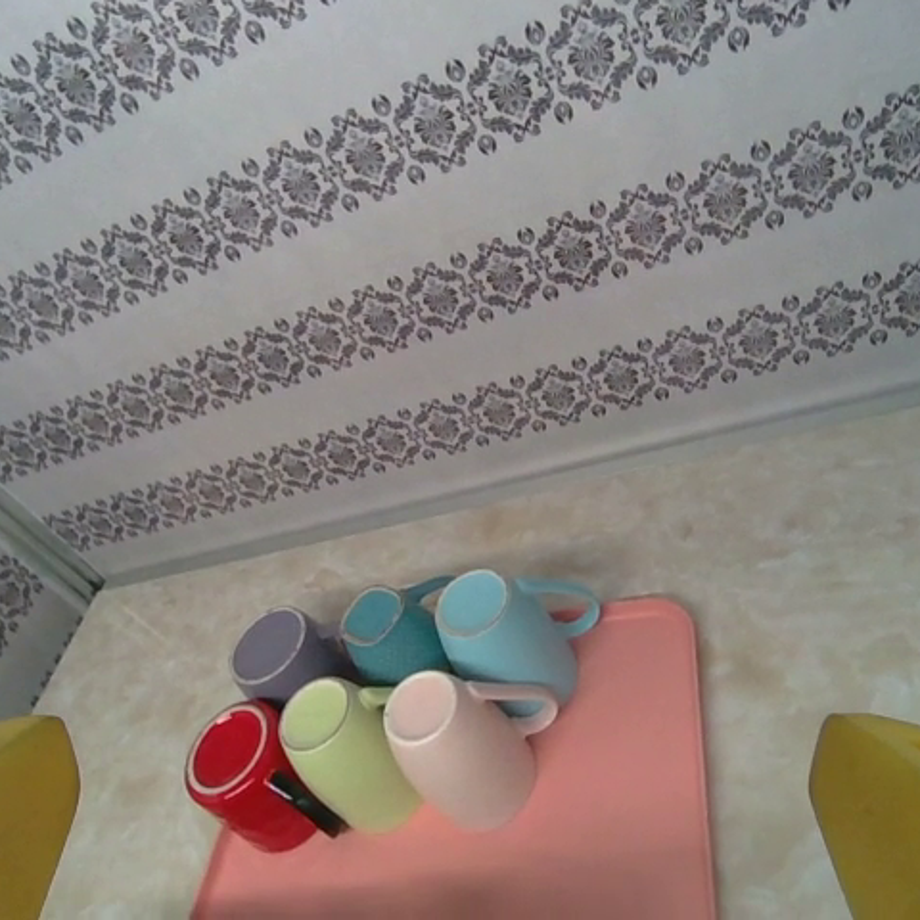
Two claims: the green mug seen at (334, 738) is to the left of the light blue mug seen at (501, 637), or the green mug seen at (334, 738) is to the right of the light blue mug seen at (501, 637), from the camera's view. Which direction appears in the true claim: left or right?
left
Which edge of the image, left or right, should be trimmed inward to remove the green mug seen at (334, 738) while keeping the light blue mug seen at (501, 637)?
left
